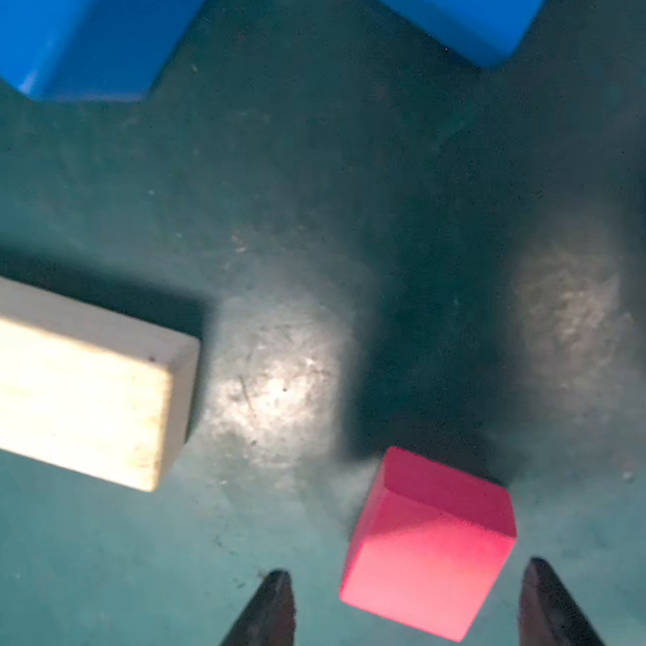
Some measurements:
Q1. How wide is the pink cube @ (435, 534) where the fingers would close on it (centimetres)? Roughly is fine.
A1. 3

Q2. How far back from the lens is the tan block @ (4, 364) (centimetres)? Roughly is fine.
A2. 10

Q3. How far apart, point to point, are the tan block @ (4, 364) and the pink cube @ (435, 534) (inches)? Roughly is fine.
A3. 4

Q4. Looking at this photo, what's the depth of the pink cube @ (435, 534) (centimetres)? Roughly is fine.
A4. 10

